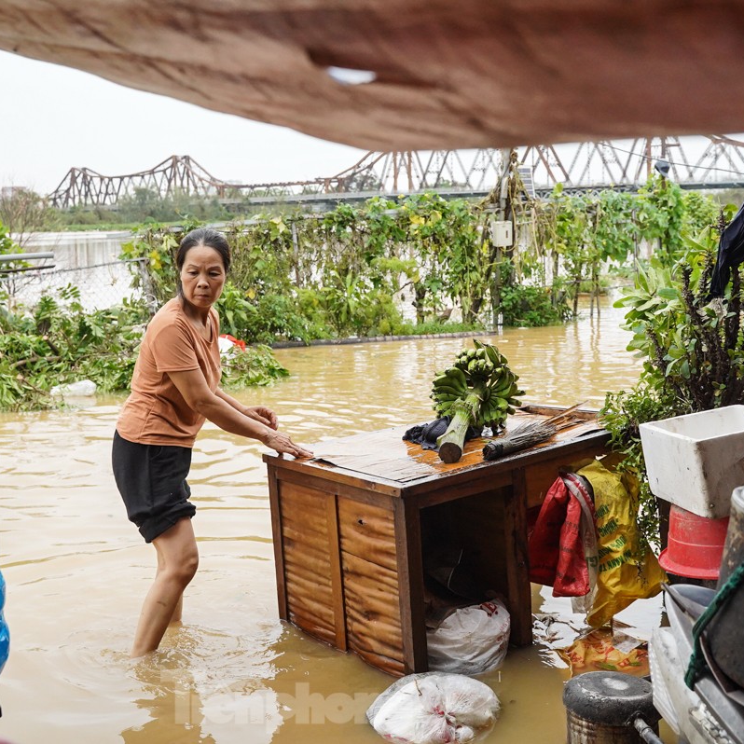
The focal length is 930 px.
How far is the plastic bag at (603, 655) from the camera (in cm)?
396.7
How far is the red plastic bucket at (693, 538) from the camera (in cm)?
345.5
